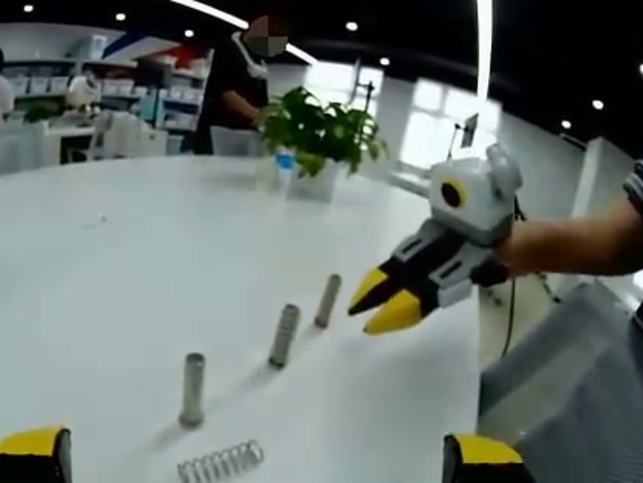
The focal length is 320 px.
1. Where in the image can you see the loose spring?
(219, 463)
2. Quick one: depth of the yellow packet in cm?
no yellow packet visible
3. Give a pixel on a potted plant, and its distance along the optical axis in cm.
(316, 134), 92.5 cm
